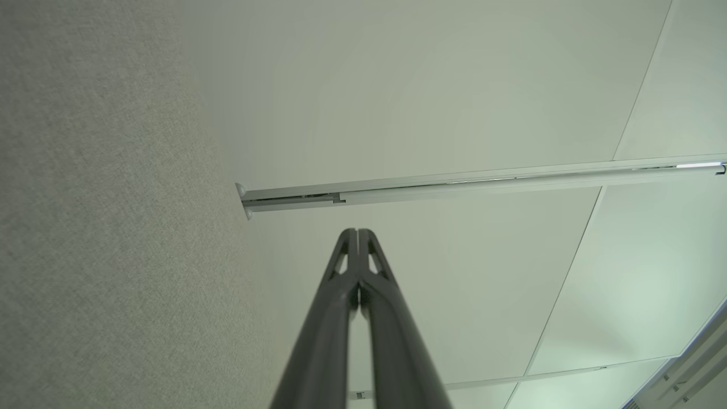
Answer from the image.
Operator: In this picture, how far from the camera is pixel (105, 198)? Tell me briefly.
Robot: Pixel (105, 198) has a depth from the camera of 17.0 cm.
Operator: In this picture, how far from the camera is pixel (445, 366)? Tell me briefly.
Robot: Pixel (445, 366) has a depth from the camera of 122.7 cm.
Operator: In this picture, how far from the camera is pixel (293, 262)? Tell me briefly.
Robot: Pixel (293, 262) has a depth from the camera of 88.5 cm.
